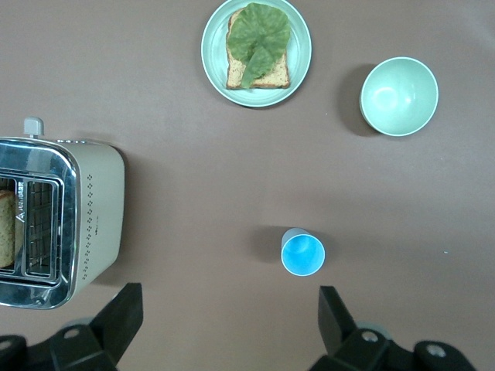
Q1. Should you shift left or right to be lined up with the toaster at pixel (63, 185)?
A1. Left

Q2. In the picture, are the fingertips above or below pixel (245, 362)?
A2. Above

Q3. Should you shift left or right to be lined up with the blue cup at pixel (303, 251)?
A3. Right

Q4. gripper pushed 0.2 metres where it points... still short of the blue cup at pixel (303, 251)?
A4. Yes

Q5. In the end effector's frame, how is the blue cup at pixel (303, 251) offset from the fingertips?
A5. Right 0.115 metres, then down 0.098 metres, then forward 0.419 metres

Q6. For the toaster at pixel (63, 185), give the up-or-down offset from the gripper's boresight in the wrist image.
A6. Up 0.044 metres

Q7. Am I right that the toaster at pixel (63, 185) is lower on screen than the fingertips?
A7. No

